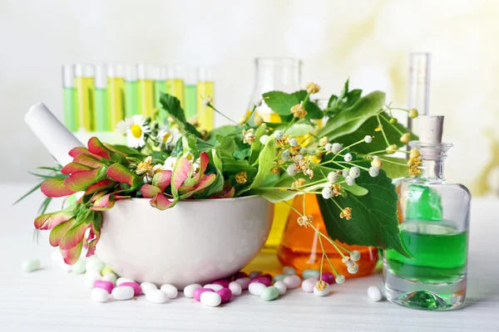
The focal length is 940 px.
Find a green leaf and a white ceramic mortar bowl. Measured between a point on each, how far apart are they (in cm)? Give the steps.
Green leaf: pixel (366, 215), depth ≈ 65.6 cm
White ceramic mortar bowl: pixel (183, 239), depth ≈ 64.0 cm
Difference across the image ≈ 12.8 cm
Depth difference = 65.6 - 64.0 = 1.6 cm
Total distance = √(difference across the image² + depth difference²) = √(12.8² + 1.6²) = 12.9 cm
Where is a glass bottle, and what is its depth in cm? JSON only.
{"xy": [430, 231], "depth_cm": 63.8}
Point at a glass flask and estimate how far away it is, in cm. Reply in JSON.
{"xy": [264, 84], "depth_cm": 77.5}
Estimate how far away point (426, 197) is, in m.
0.648
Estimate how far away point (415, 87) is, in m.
0.783
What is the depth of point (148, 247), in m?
0.643
